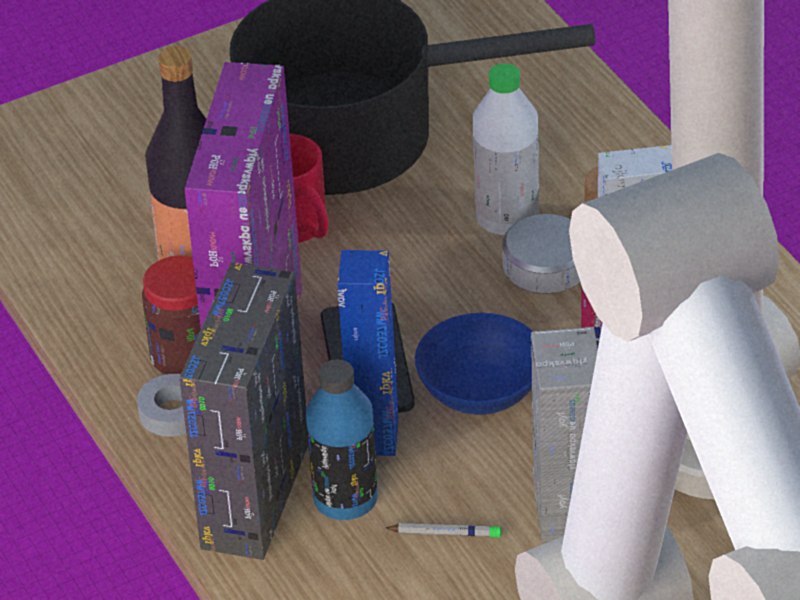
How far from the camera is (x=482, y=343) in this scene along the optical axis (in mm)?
2930

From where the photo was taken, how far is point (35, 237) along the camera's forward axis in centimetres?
309.3

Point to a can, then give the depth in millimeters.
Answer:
(540,254), 2992 millimeters

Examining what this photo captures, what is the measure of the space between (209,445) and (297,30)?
67.4cm

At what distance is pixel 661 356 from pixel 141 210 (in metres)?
1.097

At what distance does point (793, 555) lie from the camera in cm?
207.9

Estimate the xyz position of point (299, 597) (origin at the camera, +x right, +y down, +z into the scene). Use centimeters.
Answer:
(-8.8, 26.1, 272.9)

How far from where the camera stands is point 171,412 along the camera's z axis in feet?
9.440

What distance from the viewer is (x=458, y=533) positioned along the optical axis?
277.0cm

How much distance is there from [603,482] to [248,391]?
1.387 feet

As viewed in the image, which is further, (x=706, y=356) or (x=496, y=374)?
(x=496, y=374)

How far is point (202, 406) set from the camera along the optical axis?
264.6cm

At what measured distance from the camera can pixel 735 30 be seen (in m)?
2.481

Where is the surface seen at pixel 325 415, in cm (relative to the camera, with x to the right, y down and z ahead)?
(-6.5, 10.1, 271.8)

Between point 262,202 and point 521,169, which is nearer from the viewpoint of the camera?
point 262,202

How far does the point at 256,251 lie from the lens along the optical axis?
109.03 inches

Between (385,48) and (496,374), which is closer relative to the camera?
(496,374)

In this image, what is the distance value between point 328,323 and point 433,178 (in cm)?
24.0
